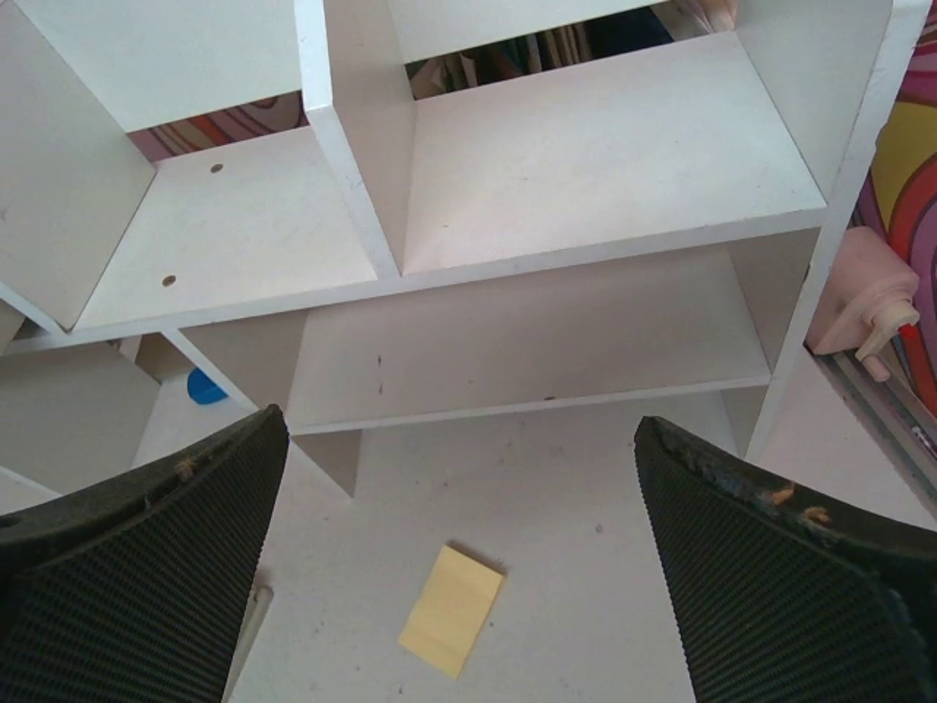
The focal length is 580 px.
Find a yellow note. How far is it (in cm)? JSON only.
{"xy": [460, 592], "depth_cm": 41.8}
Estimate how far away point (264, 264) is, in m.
0.299
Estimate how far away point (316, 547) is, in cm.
47.3
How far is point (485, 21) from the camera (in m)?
0.298
